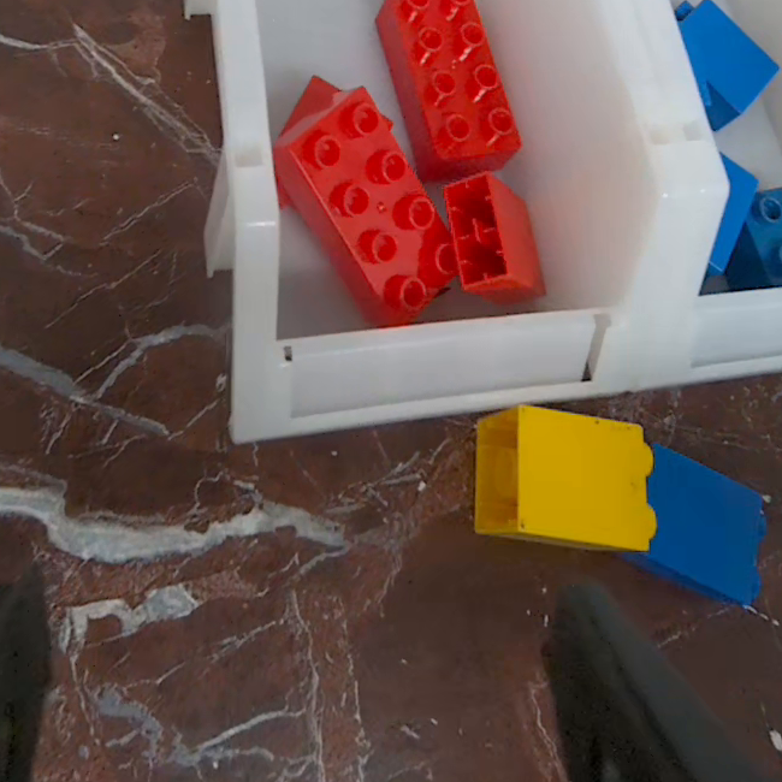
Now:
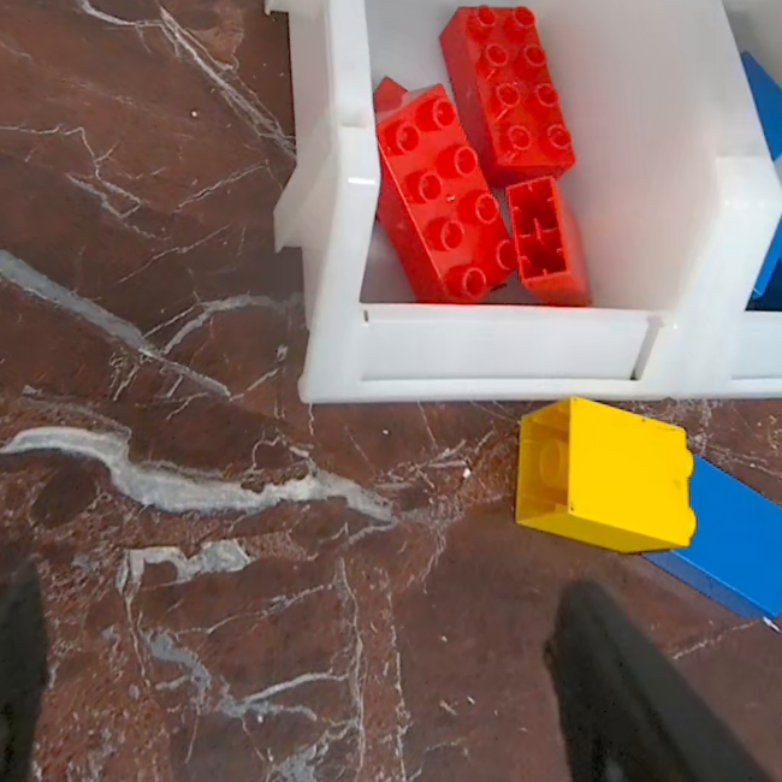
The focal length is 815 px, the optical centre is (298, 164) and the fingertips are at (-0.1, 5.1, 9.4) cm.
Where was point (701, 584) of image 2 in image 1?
[669, 577]
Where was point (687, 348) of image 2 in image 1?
[639, 343]
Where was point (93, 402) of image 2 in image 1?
[25, 458]
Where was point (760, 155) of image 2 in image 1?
[701, 138]
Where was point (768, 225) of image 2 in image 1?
[713, 210]
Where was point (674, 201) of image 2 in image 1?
[614, 192]
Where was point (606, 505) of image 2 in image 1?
[556, 519]
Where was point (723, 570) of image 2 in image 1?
[687, 565]
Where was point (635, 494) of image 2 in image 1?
[588, 502]
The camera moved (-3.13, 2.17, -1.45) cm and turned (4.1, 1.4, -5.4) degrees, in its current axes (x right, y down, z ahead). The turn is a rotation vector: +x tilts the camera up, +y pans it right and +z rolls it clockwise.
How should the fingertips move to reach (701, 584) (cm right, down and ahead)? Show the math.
Match in image 1: (669, 577)
Lens distortion: small
Corrected for the turn = (669, 577) rotated by (-4.1, -1.4, 5.4) degrees = (616, 682)
Parallax in y = 682 - 584 = 98 px
Pixels from centre = 682 - 164 = 518 px
Depth = (focal length * move down - pixels from centre * move ahead) / parallax = (815 * 2.17 - 518 * (-1.45)) / 98 = (1768.55 - (-751.1)) / 98 = 2519.65 / 98 = 25.7 cm
Right of the camera ≈ 12.8 cm
Down from the camera ≈ 12.4 cm
Offset = (right, down, depth) - fingertips = (12.8, 12.4, 25.7) - (-0.1, 5.1, 9.4) = (12.9, 7.3, 16.3) cm
Between the fingers? no
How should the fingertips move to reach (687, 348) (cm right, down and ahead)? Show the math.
Match in image 1: (639, 343)
Lens distortion: small
Corrected for the turn = (639, 343) rotated by (-4.1, -1.4, 5.4) degrees = (601, 434)
Parallax in x = 601 - 687 = -86 px
Pixels from centre = 601 - 298 = 303 px
Depth = (focal length * move right - pixels from centre * move ahead) / parallax = (815 * (-3.13) - 303 * (-1.45)) / (-86) = (-2550.95 - (-439.35)) / (-86) = -2111.6 / (-86) = 24.6 cm
Right of the camera ≈ 11.7 cm
Down from the camera ≈ 5.2 cm
Offset = (right, down, depth) - fingertips = (11.7, 5.2, 24.6) - (-0.1, 5.1, 9.4) = (11.8, 0.1, 15.2) cm
Between the fingers? no
